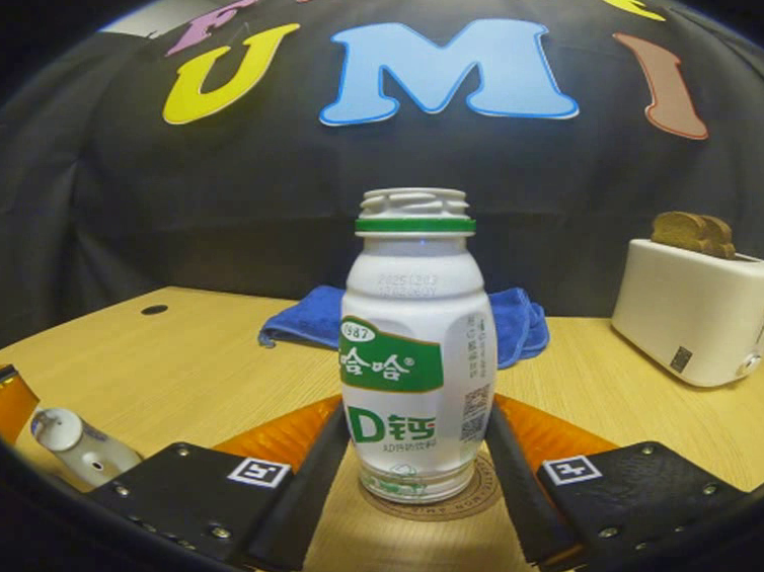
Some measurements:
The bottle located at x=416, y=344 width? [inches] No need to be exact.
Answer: I'd put it at 2 in.
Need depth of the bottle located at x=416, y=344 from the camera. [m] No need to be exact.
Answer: About 0.10 m.
